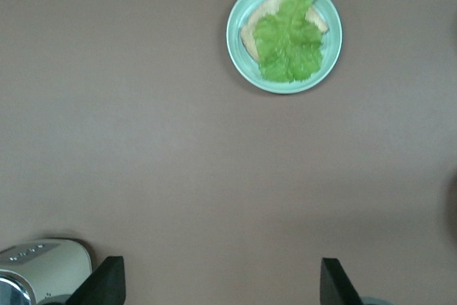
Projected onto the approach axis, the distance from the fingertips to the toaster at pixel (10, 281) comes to 0.23 m.
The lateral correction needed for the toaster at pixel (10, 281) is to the left.
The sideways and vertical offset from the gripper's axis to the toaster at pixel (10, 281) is 0.28 m left and 0.12 m down.
